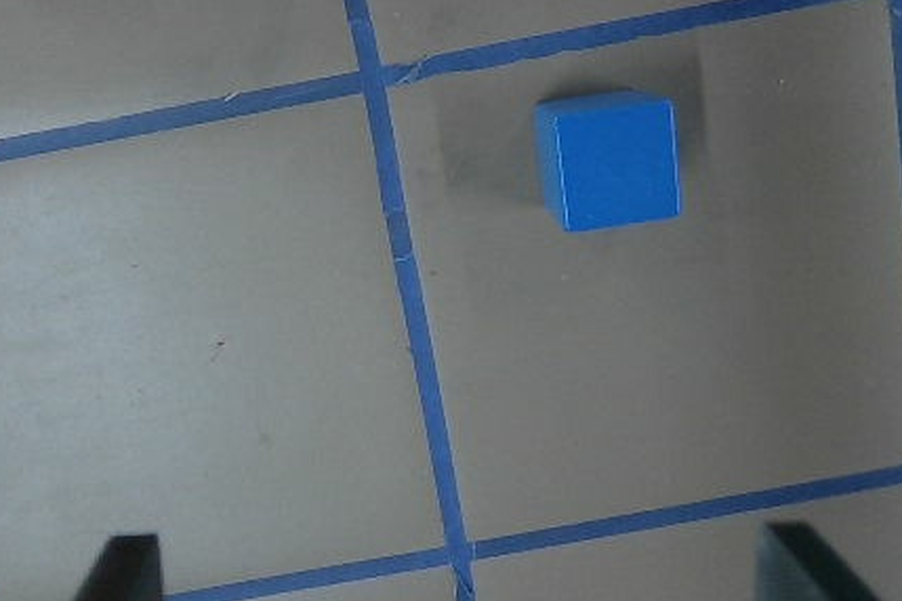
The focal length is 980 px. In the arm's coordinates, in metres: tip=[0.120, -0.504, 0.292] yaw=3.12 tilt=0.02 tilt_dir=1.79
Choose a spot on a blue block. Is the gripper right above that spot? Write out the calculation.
Blue block: pixel (608, 146)
Going straight down, the gripper lands at: (405, 239)
Gap right in the picture ≈ 0.080 m
Gap up in the picture ≈ 0.046 m
Picture right, in the arm's axes = (cos(yaw), sin(yaw)) = (cos(3.12), sin(3.12)) = (-1.000, 0.022)
Picture up, in the arm's axes = (-sin(yaw), cos(yaw)) = (-0.022, -1.000)
Move = gap right * picture right + gap up * picture up = 0.080 * (-1.000, 0.022) + 0.046 * (-0.022, -1.000) = (-0.081, -0.044) m
Target = tip + move = (0.120, -0.504) + (-0.081, -0.044) = (0.039, -0.548) m
Distance to move = sqrt((-0.081)^2 + (-0.044)^2) = 0.092 m
Lined up (within 0.02 m)? 0.092 >= 0.02, so no
